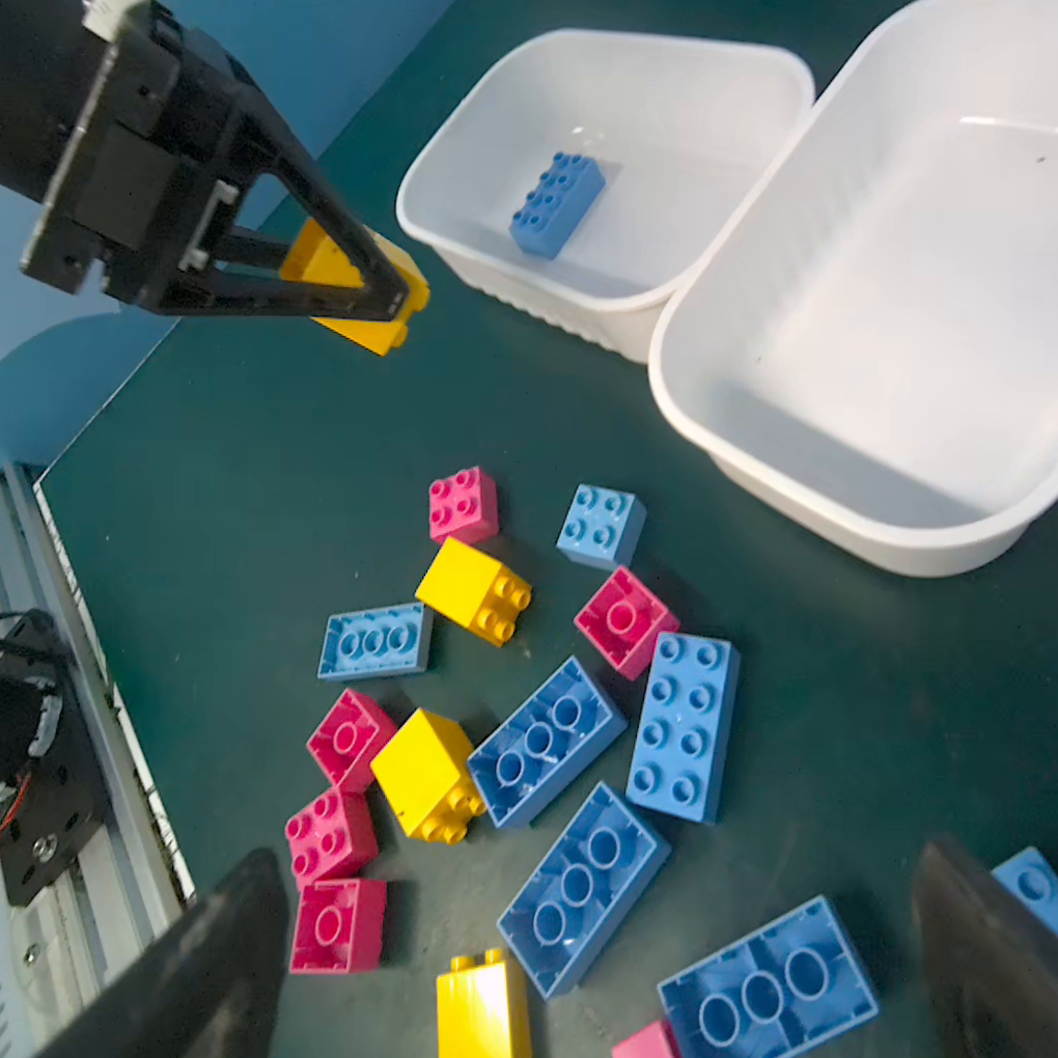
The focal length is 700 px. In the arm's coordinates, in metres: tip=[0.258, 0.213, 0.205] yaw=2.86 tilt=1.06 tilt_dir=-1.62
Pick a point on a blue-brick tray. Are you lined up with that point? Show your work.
Blue-brick tray: at (554, 297)
Spot straight below the gripper: (784, 912)
Gap right in the picture ≈ -0.071 m
Gap up in the picture ≈ 0.261 m
Picture right, in the arm's axes = (cos(yaw), sin(yaw)) = (cos(2.86), sin(2.86)) = (-0.961, 0.278)
Picture up, in the arm's axes = (-sin(yaw), cos(yaw)) = (-0.278, -0.961)
Move = gap right × picture right + gap up × picture up = -0.071 × (-0.961, 0.278) + 0.261 × (-0.278, -0.961) = (-0.004, -0.271) m
Target = tip + move = (0.258, 0.213) + (-0.004, -0.271) = (0.254, -0.058) m
Length of the move = √((-0.004)² + (-0.271)²) = 0.271 m
Lined up (within 0.02 m)? 0.271 ≥ 0.02, so no
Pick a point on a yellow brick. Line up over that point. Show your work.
Yellow brick: at (374, 336)
Spot straight below the gripper: (784, 912)
Gap right in the picture ≈ -0.107 m
Gap up in the picture ≈ 0.178 m
Picture right, in the arm's axes = (cos(yaw), sin(yaw)) = (cos(2.86), sin(2.86)) = (-0.961, 0.278)
Picture up, in the arm's axes = (-sin(yaw), cos(yaw)) = (-0.278, -0.961)
Move = gap right × picture right + gap up × picture up = -0.107 × (-0.961, 0.278) + 0.178 × (-0.278, -0.961) = (0.053, -0.201) m
Target = tip + move = (0.258, 0.213) + (0.053, -0.201) = (0.311, 0.012) m
Length of the move = √(0.053² + (-0.201)²) = 0.208 m
Lined up to begin with (within 0.02 m)? 0.208 ≥ 0.02, so no
